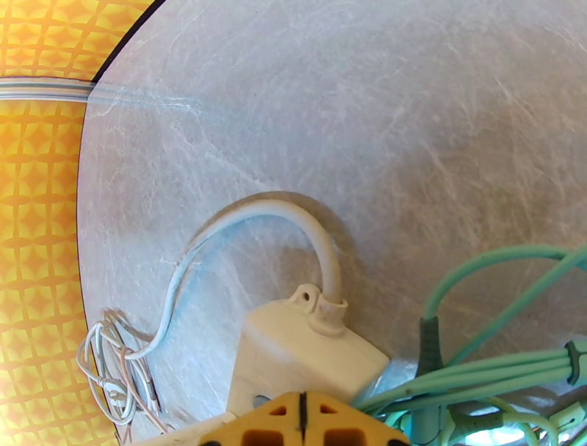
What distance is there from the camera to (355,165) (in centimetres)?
12.2

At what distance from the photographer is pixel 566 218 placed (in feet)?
0.250

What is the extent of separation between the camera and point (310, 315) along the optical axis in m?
0.111

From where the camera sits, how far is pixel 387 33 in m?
0.106

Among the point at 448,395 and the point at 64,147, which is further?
the point at 64,147

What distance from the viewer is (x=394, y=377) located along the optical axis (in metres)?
0.118

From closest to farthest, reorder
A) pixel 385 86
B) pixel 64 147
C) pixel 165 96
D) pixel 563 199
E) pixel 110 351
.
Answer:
pixel 563 199 → pixel 385 86 → pixel 165 96 → pixel 110 351 → pixel 64 147

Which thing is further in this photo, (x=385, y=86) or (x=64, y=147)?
(x=64, y=147)

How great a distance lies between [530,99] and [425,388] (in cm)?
10.6

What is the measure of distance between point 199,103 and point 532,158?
0.184 metres

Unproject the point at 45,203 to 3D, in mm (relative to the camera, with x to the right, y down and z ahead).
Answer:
(-459, -64, 387)

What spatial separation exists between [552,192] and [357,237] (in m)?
0.080

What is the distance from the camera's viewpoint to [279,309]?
11.3 cm

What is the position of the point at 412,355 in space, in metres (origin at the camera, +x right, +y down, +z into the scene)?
(0.043, 0.047, 0.113)

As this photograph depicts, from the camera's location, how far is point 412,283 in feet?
0.368

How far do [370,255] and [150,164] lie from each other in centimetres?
18.5

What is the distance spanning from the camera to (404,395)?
0.268ft

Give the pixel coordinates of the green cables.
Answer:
(499,367)
